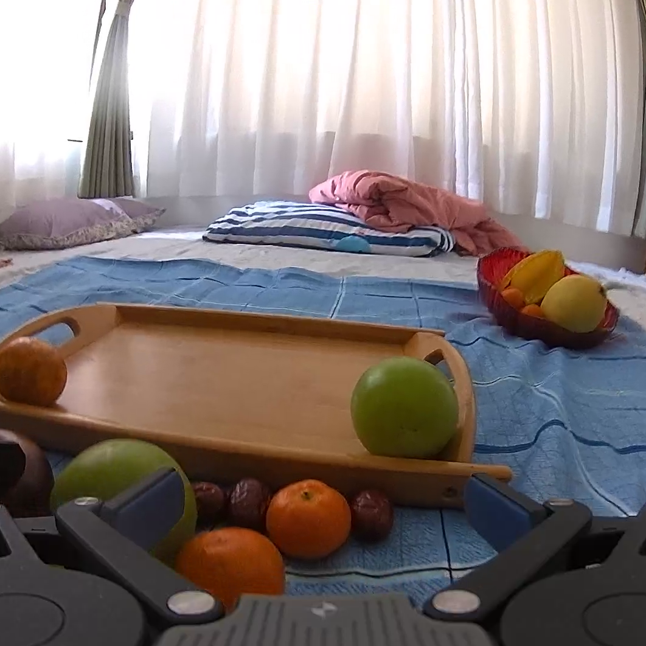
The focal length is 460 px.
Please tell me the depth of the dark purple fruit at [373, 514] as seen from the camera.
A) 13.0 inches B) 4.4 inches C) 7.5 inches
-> C
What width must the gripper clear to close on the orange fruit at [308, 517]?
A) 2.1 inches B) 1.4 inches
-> B
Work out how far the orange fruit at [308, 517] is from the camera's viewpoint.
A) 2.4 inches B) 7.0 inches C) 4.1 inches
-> B
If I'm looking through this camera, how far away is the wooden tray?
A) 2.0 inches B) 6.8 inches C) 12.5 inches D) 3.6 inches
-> C
